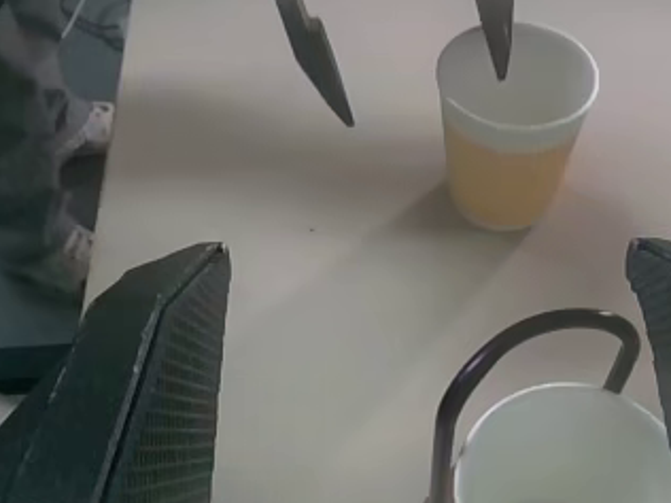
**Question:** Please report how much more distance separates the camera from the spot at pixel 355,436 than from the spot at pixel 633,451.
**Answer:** 0.083m more distance.

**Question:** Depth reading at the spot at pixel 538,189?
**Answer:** Looks like 0.387m.

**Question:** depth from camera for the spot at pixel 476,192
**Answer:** Roughly 0.395m.

